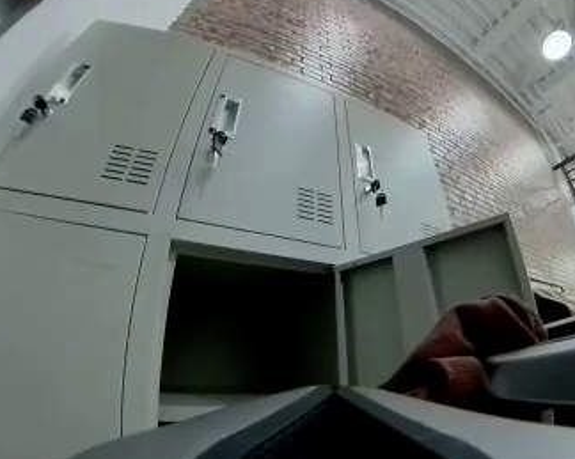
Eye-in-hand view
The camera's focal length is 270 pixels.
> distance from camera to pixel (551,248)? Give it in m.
around 1.858 m
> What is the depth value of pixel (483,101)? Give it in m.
around 2.702 m
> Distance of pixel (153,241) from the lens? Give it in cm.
around 32.8 cm
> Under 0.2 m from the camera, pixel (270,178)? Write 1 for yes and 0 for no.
0
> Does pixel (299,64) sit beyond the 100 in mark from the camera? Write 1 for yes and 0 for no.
0
